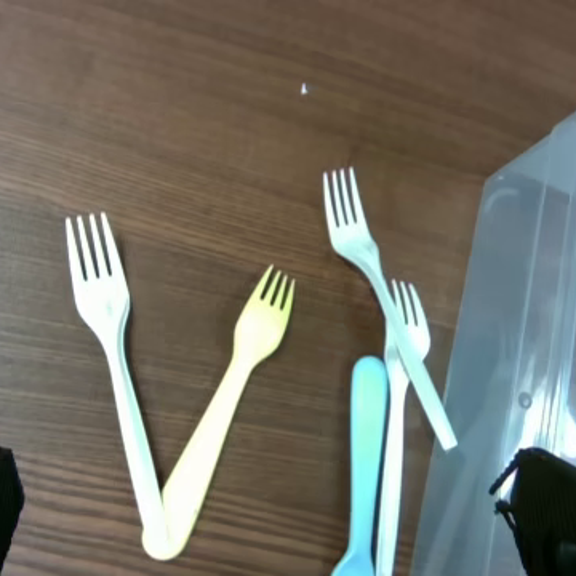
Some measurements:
1. Is it a move to the right to line the TCP up with the white plastic fork at 354,245? Answer yes or no.
Yes.
2. how far is the yellow fork at 261,322 away from the gripper tips
[inches]
Approximately 7.3 in.
3. Compute the lateral displacement of the plain white fork at 404,293 from the center of the fingertips. [inches]
Right: 3.2 in.
4. Determine if the end effector, advanced 10 in along its pointing direction, would still be short of the plain white fork at 404,293. Answer yes or no.
No.
